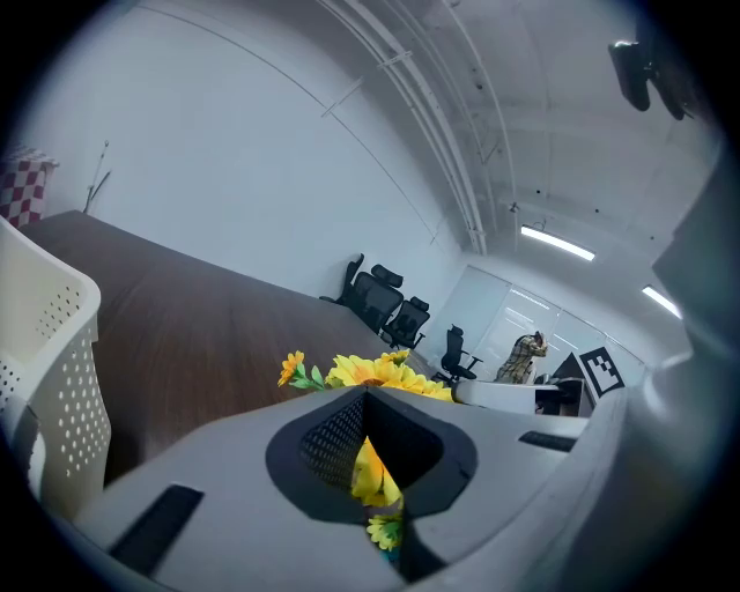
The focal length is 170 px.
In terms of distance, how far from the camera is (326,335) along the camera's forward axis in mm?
501

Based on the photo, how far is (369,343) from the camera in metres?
0.63

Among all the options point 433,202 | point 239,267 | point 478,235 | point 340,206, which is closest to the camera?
point 239,267

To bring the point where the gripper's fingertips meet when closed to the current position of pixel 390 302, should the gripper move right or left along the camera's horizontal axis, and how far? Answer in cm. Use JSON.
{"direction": "right", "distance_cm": 19.0}

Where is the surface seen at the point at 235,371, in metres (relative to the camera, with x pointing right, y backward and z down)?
(-0.203, -0.213, 0.113)

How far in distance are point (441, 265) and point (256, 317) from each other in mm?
3504

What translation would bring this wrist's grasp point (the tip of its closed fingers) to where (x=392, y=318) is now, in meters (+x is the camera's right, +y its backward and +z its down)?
(0.371, -2.781, 0.313)

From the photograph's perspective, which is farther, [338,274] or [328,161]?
[338,274]

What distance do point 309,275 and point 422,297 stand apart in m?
2.34

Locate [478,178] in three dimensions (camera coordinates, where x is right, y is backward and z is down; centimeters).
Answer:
(194.5, -249.0, -213.0)

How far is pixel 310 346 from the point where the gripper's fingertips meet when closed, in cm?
33.6

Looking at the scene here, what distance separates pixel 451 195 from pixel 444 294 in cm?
204.0

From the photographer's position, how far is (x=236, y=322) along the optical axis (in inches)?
12.29

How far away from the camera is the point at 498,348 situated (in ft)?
9.34

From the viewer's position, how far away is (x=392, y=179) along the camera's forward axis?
6.221 feet

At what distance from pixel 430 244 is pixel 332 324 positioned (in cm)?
275.1

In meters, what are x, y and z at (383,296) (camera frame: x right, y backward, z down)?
(0.131, -1.700, -0.002)

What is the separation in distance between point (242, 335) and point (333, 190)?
1725mm

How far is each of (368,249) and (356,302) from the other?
2.592ft

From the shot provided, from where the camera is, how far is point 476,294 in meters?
3.36

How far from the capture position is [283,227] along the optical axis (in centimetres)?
146.7

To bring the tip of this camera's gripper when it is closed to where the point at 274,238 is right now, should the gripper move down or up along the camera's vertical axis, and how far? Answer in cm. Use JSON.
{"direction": "up", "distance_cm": 59.4}

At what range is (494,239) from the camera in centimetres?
335.2

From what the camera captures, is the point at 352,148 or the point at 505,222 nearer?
the point at 352,148

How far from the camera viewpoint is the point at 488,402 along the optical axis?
4.94 inches

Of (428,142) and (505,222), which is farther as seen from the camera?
(505,222)

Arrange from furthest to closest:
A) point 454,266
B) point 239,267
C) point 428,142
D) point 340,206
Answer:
point 454,266
point 428,142
point 340,206
point 239,267
